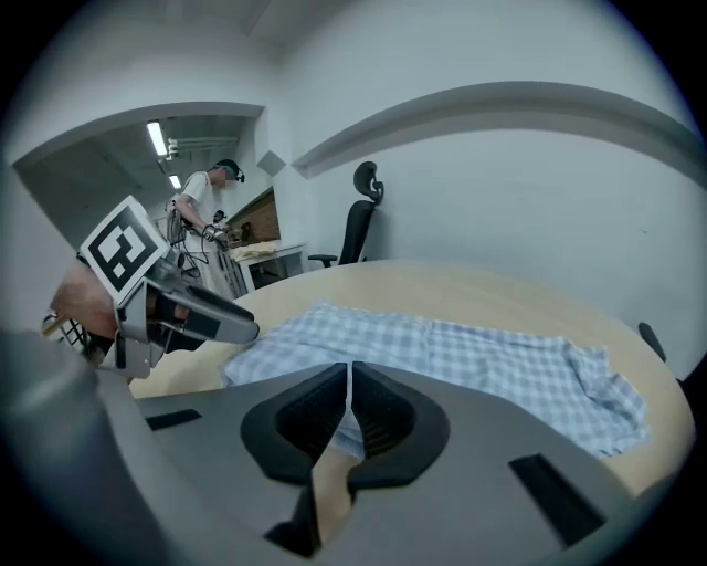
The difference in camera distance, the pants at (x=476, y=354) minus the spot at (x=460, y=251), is -23.2 inches.
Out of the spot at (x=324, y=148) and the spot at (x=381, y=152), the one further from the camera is the spot at (x=324, y=148).
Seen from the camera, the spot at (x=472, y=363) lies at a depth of 6.4 inches.
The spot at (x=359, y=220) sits 28.7 inches from the camera.
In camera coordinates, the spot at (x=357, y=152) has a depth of 38.6 inches.
